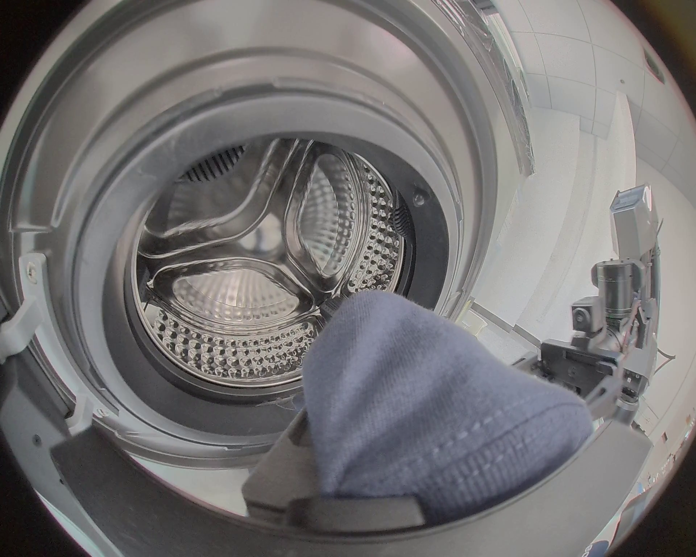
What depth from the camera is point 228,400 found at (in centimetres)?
17.7

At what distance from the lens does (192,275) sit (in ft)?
1.006

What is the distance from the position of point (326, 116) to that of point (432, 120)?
0.080 m

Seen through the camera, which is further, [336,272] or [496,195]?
[336,272]

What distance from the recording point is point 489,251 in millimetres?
237

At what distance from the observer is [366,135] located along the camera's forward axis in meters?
0.076

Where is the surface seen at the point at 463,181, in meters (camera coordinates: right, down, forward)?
(0.102, -0.086, 0.140)

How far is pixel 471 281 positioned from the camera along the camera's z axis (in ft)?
0.820

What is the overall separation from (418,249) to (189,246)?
1.231 feet

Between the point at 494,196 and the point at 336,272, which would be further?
the point at 336,272

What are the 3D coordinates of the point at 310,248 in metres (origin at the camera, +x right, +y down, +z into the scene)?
(-0.086, -0.068, 0.425)

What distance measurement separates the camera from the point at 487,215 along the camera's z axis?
18.5cm

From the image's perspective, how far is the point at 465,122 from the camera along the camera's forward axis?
10.4 cm

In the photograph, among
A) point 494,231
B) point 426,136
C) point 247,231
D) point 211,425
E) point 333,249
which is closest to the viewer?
point 426,136

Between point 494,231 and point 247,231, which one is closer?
point 494,231

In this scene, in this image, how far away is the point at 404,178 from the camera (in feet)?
0.385

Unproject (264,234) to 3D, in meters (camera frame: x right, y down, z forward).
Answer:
(-0.159, -0.084, 0.341)

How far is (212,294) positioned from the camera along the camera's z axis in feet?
1.114

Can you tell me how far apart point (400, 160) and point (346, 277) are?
0.425 meters

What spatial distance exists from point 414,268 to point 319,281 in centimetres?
31.3

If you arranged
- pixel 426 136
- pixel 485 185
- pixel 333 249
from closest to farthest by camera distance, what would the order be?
pixel 426 136
pixel 485 185
pixel 333 249

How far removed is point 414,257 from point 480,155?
0.427ft

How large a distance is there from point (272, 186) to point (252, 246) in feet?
0.390
